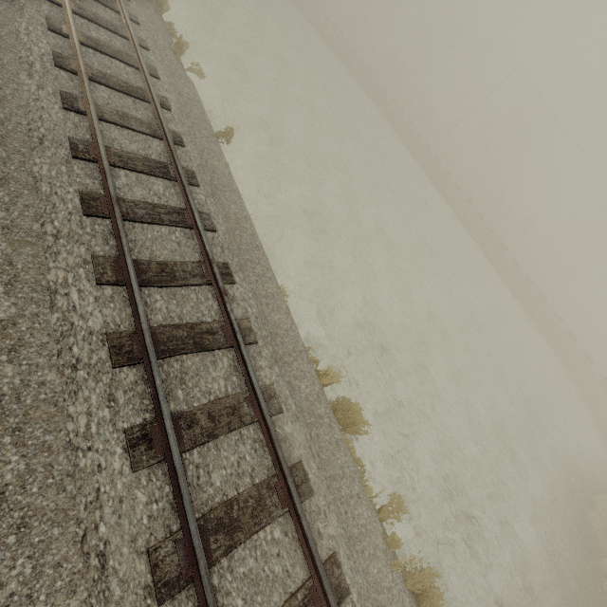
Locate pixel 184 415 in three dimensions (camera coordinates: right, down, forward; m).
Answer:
(-1.76, 1.66, 4.49)

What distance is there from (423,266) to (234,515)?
16.2 m

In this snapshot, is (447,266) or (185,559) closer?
(185,559)

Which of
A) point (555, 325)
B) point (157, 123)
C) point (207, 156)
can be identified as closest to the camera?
point (157, 123)

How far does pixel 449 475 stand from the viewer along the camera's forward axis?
904 cm

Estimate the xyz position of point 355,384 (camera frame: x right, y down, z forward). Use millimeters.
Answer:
(1501, 2355, 8812)

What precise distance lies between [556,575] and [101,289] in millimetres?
14720

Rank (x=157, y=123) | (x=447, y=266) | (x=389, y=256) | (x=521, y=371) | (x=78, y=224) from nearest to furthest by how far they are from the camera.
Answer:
(x=78, y=224)
(x=157, y=123)
(x=389, y=256)
(x=521, y=371)
(x=447, y=266)

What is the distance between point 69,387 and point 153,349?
3.52 ft

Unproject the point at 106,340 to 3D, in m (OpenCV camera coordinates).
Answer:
(-2.88, 0.53, 4.44)

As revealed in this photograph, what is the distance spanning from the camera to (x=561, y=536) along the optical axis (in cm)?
1071

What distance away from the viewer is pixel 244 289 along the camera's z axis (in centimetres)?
660

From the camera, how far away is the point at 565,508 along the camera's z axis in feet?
39.2

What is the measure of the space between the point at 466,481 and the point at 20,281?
11.9 metres

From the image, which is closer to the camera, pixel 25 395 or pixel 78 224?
pixel 25 395

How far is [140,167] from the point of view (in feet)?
21.4

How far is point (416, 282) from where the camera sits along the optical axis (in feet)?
51.5

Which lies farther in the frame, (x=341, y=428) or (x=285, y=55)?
(x=285, y=55)

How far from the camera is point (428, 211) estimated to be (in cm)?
2466
